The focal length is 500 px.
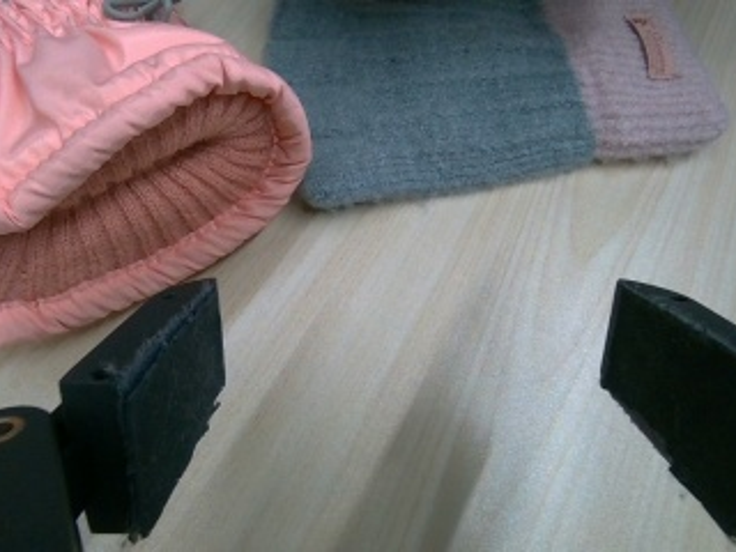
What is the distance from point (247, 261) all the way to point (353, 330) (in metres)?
0.04

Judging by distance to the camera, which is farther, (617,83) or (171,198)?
(617,83)

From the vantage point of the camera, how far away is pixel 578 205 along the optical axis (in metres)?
0.17

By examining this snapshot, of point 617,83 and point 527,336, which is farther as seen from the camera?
point 617,83

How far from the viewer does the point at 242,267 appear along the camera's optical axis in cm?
13.8

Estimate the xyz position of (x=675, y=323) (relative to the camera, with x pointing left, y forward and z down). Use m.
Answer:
(-0.047, 0.075, 0.007)

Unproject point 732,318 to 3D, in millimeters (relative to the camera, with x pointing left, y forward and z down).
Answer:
(-114, 154, 13)

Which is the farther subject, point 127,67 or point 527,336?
point 527,336

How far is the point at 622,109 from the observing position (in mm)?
168

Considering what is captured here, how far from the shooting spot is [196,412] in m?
0.08

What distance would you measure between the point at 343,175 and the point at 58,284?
0.254 ft

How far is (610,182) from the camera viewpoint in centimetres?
17.1

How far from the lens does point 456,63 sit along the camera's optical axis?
6.59 inches

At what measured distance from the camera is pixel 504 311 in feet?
0.47

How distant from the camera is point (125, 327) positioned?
7.2 centimetres

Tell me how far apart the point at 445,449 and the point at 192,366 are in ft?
0.24

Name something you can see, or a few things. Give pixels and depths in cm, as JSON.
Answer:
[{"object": "pink cuff", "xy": [645, 95], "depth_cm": 17.2}, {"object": "grey palm", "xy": [431, 106], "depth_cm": 16.0}]

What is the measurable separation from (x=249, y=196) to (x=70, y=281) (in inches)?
1.86
